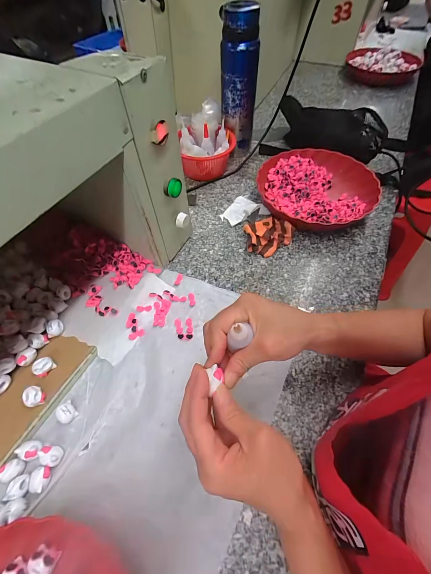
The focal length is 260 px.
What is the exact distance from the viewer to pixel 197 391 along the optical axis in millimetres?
217

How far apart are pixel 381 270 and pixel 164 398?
1.415 feet

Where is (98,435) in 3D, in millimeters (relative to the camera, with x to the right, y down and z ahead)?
(-151, 193, 336)

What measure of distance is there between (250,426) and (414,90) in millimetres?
1218

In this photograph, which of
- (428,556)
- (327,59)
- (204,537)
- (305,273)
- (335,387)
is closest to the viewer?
(428,556)

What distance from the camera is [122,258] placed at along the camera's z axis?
465mm

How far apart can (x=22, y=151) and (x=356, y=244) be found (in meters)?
0.529

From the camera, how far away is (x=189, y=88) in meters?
0.701

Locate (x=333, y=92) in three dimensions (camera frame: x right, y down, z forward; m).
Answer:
(0.417, -0.686, 0.915)

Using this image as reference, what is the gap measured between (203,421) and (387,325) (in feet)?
0.801

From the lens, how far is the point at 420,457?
0.595ft

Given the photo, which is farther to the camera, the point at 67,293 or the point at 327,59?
the point at 327,59

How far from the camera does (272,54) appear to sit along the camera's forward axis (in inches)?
36.57

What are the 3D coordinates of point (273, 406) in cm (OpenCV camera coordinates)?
(7.9, 16.3, 35.5)

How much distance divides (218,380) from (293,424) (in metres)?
0.173

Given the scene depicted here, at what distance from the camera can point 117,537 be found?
28.1cm

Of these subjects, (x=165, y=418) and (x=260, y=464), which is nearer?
(x=260, y=464)

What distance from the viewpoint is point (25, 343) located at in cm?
37.4

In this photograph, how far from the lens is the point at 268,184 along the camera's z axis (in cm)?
59.9

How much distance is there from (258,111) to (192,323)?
2.515 feet

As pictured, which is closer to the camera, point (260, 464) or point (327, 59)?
point (260, 464)

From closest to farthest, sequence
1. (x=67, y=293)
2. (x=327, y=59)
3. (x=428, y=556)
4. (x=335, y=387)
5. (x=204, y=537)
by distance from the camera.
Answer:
(x=428, y=556) < (x=204, y=537) < (x=335, y=387) < (x=67, y=293) < (x=327, y=59)

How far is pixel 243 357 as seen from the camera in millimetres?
240
